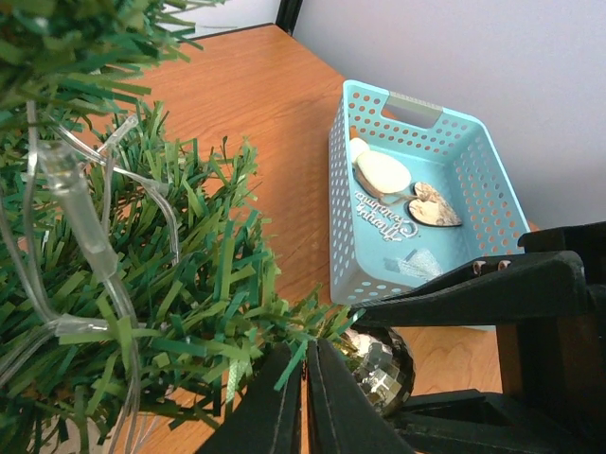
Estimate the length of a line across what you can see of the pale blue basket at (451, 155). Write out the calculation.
Physical size ≈ 21.7 cm
Edges: (329, 192), (512, 190)
Size in the image = √((512 − 329)² + (192 − 190)²) = 183 px
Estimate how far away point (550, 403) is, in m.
0.15
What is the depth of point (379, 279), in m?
0.30
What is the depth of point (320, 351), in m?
0.08
